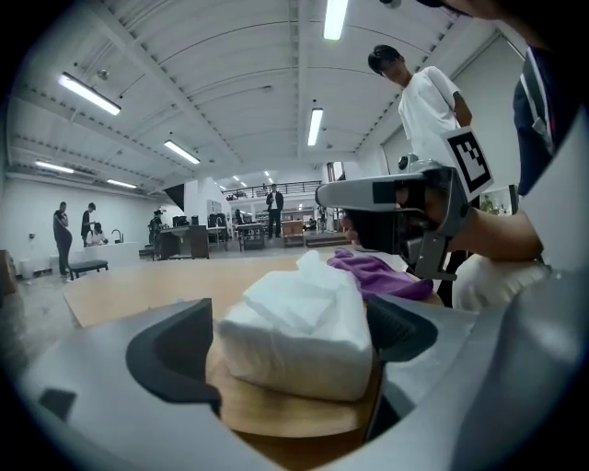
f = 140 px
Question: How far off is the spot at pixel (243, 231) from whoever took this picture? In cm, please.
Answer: That's 414.8 cm.

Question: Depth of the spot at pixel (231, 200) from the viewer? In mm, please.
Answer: It's 4496 mm away.

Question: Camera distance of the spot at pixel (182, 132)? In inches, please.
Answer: About 84.7 in from the camera.

